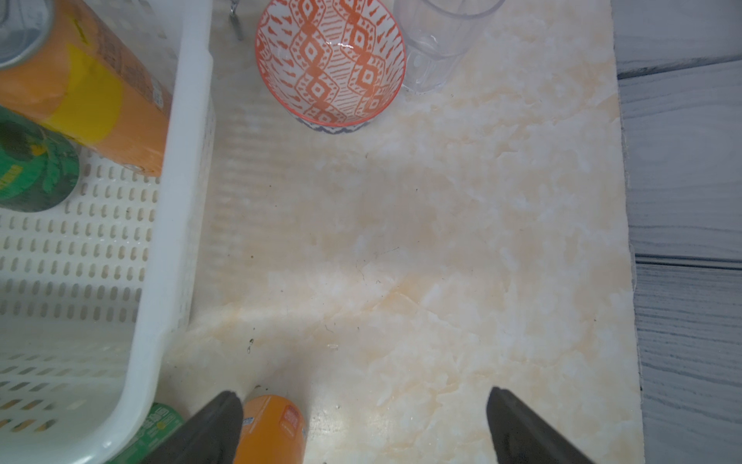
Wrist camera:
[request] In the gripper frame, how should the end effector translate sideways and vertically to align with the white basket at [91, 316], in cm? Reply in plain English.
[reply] The sideways and vertical offset from the gripper's axis to the white basket at [91, 316] is 22.2 centimetres left and 5.3 centimetres down.
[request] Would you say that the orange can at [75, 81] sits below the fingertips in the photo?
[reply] No.
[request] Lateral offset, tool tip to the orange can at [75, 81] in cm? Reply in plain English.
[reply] The sideways correction needed to align the end effector with the orange can at [75, 81] is 14.3 centimetres left.
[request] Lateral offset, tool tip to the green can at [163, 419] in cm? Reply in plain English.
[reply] The sideways correction needed to align the end effector with the green can at [163, 419] is 15.3 centimetres left.
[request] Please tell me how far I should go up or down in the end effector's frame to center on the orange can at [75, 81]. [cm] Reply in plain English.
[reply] From the hand camera's perspective, the orange can at [75, 81] is offset from the gripper centerline by 9.8 centimetres up.
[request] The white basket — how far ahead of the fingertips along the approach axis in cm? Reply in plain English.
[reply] The approach depth from the fingertips to the white basket is about 9.8 centimetres.
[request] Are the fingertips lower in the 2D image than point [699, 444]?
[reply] No.
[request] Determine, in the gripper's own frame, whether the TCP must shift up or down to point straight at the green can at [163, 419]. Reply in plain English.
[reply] In the gripper's frame, pointing straight at the green can at [163, 419] requires the gripper to move down.
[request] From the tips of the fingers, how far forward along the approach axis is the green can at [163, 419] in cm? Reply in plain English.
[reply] In the gripper's forward direction, the gap from the tips to the green can at [163, 419] measures 5.5 centimetres.
